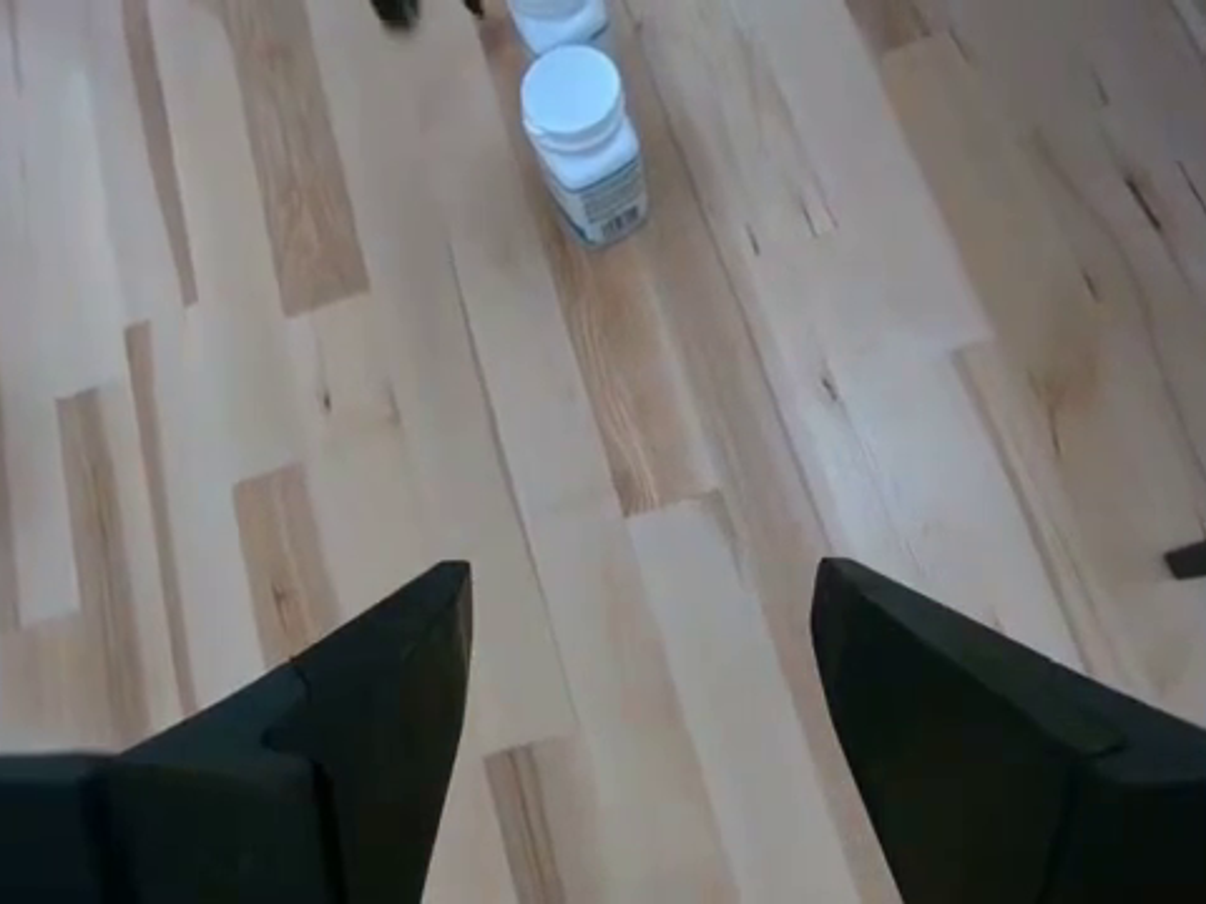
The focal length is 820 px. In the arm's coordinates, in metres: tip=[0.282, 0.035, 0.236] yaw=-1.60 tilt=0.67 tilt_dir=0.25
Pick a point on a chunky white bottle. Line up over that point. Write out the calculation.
Chunky white bottle: at (574, 104)
Going straight down, the gripper lands at: (713, 662)
Gap right in the picture ≈ -0.041 m
Gap up in the picture ≈ 0.209 m
Picture right, in the arm's axes = (cos(yaw), sin(yaw)) = (cos(-1.60), sin(-1.60)) = (-0.029, -1.000)
Picture up, in the arm's axes = (-sin(yaw), cos(yaw)) = (1.000, -0.029)
Move = gap right × picture right + gap up × picture up = -0.041 × (-0.029, -1.000) + 0.209 × (1.000, -0.029) = (0.210, 0.035) m
Goal = tip + move = (0.282, 0.035) + (0.210, 0.035) = (0.492, 0.070) m
Distance to move = √(0.210² + 0.035²) = 0.213 m
Lined up already (within 0.02 m)? 0.213 ≥ 0.02, so no
